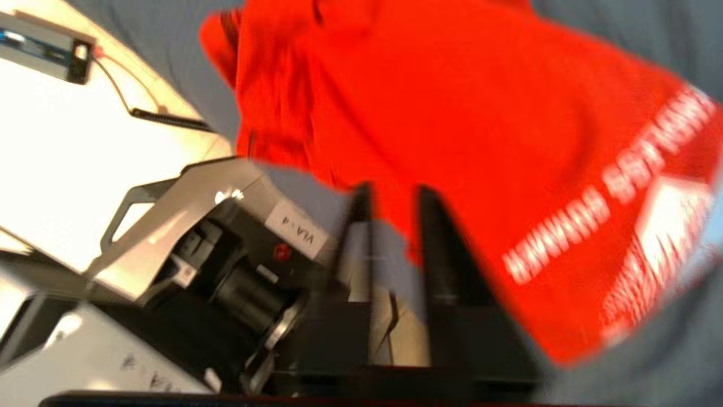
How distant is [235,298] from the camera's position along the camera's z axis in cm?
70.9

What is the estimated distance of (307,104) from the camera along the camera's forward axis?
229 mm

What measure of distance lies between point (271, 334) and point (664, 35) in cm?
70.7

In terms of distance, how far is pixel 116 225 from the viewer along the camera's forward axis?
71.8 centimetres

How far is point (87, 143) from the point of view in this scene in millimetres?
896

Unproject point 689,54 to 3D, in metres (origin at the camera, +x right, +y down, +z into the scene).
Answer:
(0.197, -0.089, 0.216)

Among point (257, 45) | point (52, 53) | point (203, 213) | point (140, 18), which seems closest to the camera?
point (257, 45)

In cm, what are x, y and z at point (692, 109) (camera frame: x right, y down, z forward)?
(18.8, -5.3, 20.4)

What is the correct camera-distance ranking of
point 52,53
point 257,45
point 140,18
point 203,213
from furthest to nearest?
point 52,53
point 203,213
point 140,18
point 257,45

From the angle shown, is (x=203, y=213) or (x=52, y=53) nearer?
(x=203, y=213)

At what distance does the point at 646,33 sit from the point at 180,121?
0.866 m

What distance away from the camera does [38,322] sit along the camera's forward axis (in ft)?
1.100

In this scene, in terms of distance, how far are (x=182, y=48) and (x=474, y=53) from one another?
0.679 ft

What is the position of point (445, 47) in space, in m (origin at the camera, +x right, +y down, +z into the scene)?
(0.050, -0.092, 0.213)

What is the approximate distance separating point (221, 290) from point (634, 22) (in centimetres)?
71.5

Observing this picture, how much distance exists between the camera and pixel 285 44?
0.210 metres

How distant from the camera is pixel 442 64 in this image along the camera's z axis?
0.215 meters

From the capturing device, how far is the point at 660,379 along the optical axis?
0.240m

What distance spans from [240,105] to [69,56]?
2.913 feet

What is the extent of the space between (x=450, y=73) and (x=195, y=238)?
0.620m

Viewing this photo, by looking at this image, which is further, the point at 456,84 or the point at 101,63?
the point at 101,63

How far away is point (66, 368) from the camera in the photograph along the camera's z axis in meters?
0.298

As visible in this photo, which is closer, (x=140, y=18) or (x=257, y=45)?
(x=257, y=45)
